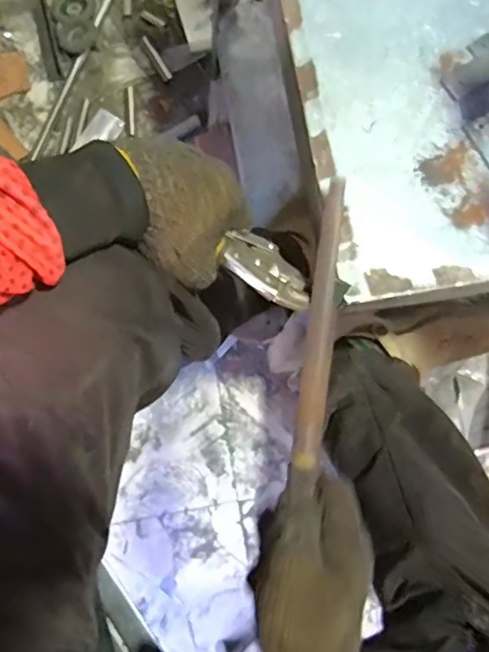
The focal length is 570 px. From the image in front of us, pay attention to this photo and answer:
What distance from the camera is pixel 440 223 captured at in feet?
1.44

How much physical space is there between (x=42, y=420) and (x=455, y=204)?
1.112 feet

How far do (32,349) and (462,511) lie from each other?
16.61 inches

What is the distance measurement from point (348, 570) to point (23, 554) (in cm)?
19.5

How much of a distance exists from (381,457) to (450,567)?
0.452ft

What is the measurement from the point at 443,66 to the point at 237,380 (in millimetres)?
576

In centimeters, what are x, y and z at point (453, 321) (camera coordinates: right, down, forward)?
(26.4, -0.6, 72.5)

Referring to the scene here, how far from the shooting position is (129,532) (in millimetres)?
872

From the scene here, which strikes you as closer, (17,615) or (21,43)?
(17,615)

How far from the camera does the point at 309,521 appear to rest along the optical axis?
1.221 feet

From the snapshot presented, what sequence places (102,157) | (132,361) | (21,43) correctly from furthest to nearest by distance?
(21,43), (132,361), (102,157)

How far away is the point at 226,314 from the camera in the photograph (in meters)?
0.56

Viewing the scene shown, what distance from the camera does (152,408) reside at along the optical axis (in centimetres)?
90.7

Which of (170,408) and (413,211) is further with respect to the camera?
(170,408)

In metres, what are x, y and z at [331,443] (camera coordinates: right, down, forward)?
(0.105, 0.141, 0.694)

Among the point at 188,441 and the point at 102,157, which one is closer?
the point at 102,157

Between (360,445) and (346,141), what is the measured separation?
1.126ft

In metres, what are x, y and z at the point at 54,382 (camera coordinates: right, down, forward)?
(-0.114, 0.034, 0.341)

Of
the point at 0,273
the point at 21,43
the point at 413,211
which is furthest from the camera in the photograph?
the point at 21,43

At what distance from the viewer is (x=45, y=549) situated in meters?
0.35

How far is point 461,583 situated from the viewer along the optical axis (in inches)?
18.37

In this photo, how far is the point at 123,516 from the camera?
0.88 m

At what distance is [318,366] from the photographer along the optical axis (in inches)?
16.02
